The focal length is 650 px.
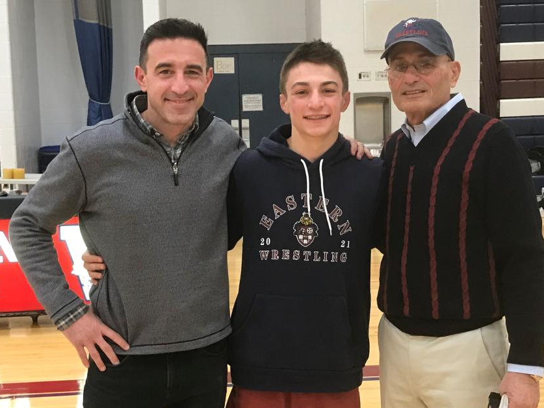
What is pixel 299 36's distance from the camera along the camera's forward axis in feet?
31.1

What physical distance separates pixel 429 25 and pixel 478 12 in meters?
7.15

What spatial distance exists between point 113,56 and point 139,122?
25.2ft

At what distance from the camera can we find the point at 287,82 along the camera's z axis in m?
1.91

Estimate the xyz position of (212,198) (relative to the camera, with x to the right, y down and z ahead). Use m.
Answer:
(-0.17, -0.02, 1.84)

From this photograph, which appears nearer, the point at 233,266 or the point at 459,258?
the point at 459,258

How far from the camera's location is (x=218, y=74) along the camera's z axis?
31.1ft

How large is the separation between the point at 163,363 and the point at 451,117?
1.05 m

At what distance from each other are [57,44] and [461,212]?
8327mm

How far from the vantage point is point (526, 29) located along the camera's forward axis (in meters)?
9.95

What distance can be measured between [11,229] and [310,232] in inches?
32.7

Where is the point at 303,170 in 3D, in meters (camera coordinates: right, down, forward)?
(0.09, -0.10, 1.87)

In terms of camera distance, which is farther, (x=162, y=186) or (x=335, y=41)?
(x=335, y=41)

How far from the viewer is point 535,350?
1.69m

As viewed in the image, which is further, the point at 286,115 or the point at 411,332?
the point at 286,115

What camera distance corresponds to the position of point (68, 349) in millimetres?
4496

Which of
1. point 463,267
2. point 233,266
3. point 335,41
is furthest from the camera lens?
point 335,41

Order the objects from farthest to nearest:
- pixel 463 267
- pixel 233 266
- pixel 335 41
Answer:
pixel 335 41 > pixel 233 266 > pixel 463 267

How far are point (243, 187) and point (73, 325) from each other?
0.60 metres

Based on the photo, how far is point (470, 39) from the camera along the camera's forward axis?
839cm

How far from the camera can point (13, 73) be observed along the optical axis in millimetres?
8006

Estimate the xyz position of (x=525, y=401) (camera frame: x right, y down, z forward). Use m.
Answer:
(0.65, 0.51, 1.67)

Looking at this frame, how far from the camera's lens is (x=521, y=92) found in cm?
1005
